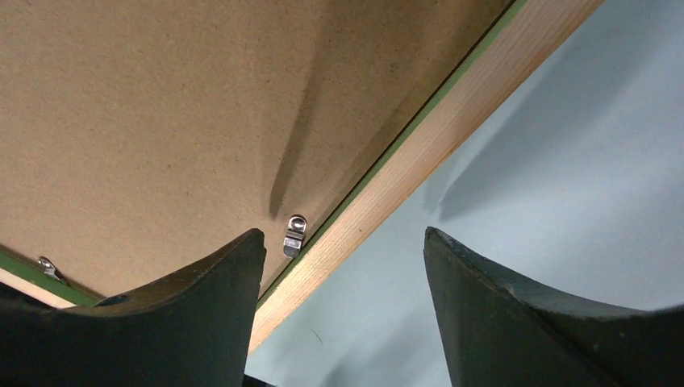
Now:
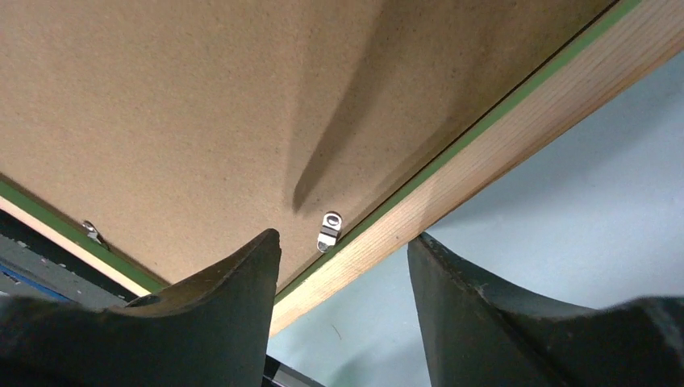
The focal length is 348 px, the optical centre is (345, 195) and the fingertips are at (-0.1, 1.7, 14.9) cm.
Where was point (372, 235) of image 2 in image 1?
[336, 231]
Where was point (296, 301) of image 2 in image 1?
[270, 311]
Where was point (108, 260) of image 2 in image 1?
[68, 296]
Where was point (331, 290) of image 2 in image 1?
[303, 294]
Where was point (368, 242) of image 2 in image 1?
[333, 238]
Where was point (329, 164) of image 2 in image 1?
[288, 167]
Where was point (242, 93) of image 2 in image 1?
[198, 104]
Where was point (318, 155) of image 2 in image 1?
[277, 159]
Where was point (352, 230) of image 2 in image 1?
[318, 230]
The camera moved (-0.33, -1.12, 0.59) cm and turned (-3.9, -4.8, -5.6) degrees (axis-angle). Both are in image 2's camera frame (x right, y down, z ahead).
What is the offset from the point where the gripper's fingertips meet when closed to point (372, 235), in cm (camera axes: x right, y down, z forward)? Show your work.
Same point in image 1: (336, 231)
Lens distortion: small
Without the rotation = (336, 231) rotated by (3.9, 4.8, 5.6) degrees = (363, 208)
Parallax in y = 208 - 235 = -27 px
Pixels from centre = 208 - 195 = 13 px
Depth = (focal length · move down - pixels from centre · move ahead) / parallax = (348 · (-1.12) - 13 · 0.59) / (-27) = (-389.76 - 7.67) / (-27) = -397.43 / (-27) = 14.7 cm
Right of the camera = (x - centre x) · depth / focal length = (372 - 345) · 14.7 / 348 = 1.1 cm
Down from the camera = (y - centre y) · depth / focal length = (235 - 195) · 14.7 / 348 = 1.7 cm
Offset = (right, down, depth) - fingertips = (1.1, 1.7, 14.7) - (-0.1, 1.7, 14.9) = (1.2, 0.0, -0.2) cm
Between the fingers? yes
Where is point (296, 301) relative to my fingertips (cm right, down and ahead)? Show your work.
Same point in image 1: (270, 311)
Lens distortion: small
Without the rotation = (270, 311) rotated by (3.9, 4.8, 5.6) degrees = (292, 278)
Parallax in y = 278 - 301 = -23 px
Pixels from centre = 278 - 195 = 83 px
Depth = (focal length · move down - pixels from centre · move ahead) / parallax = (348 · (-1.12) - 83 · 0.59) / (-23) = (-389.76 - 48.97) / (-23) = -438.73 / (-23) = 19.1 cm
Right of the camera = (x - centre x) · depth / focal length = (296 - 345) · 19.1 / 348 = -2.7 cm
Down from the camera = (y - centre y) · depth / focal length = (301 - 195) · 19.1 / 348 = 5.8 cm
Offset = (right, down, depth) - fingertips = (-2.7, 5.8, 19.1) - (-0.1, 1.7, 14.9) = (-2.6, 4.1, 4.2) cm
Between the fingers? no
